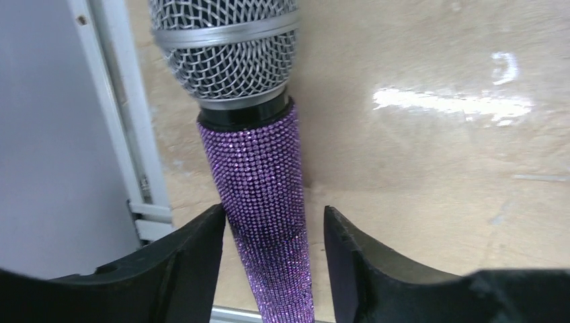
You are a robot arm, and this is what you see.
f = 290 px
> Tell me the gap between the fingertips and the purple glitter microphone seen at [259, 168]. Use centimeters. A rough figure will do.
5 cm
